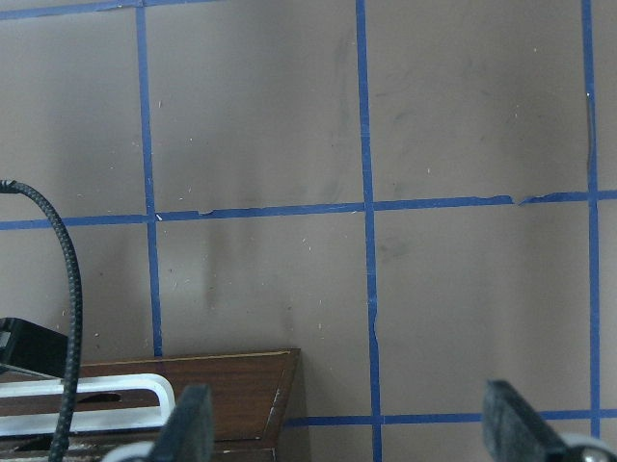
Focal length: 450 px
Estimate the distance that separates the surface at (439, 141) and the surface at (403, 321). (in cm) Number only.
20.0

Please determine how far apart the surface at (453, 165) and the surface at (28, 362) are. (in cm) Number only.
41.8

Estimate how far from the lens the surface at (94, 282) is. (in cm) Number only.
51.2

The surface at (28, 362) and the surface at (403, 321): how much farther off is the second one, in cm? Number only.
21.6

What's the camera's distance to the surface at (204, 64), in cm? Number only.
49.3

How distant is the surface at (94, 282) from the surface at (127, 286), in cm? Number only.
3.9

